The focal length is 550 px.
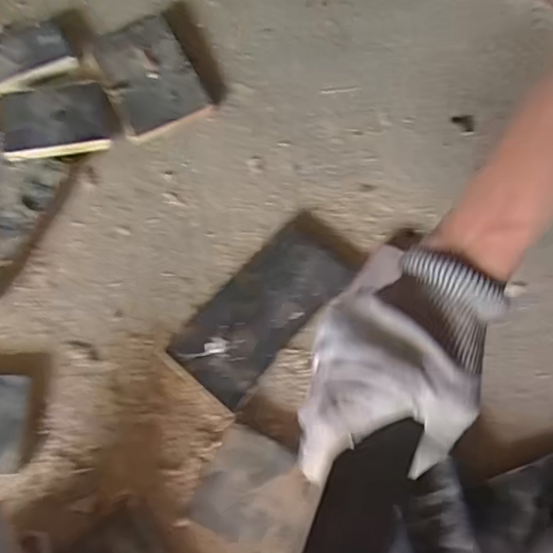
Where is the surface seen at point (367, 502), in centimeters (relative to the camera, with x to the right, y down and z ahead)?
(7.3, 18.1, 43.1)

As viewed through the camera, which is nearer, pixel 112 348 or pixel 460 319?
pixel 460 319

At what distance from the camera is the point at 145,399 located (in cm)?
47.2

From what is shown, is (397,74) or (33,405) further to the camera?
(397,74)

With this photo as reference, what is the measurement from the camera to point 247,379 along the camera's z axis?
475 millimetres

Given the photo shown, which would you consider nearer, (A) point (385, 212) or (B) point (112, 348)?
(B) point (112, 348)

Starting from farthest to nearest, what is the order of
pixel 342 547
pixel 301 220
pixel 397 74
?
pixel 397 74 > pixel 301 220 > pixel 342 547

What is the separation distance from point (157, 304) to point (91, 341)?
0.221ft

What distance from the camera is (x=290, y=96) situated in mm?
594

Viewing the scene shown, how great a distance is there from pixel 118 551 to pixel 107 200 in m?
0.319

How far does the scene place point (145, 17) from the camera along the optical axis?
0.595 meters

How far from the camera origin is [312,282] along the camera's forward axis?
0.511 metres

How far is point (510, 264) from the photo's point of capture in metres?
0.338

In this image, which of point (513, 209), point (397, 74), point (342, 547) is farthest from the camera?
point (397, 74)

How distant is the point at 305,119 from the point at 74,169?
0.785ft

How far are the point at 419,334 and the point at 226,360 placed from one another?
0.206 meters

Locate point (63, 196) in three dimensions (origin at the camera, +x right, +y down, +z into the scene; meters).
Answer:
(-0.204, -0.076, 0.527)

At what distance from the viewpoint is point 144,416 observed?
46.6 centimetres

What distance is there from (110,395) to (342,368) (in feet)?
0.784

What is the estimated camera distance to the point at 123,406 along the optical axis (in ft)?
1.537

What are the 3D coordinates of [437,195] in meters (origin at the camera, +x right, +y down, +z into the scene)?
(0.162, -0.080, 0.561)

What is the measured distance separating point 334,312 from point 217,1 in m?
0.441

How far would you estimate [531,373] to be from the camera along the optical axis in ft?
1.649
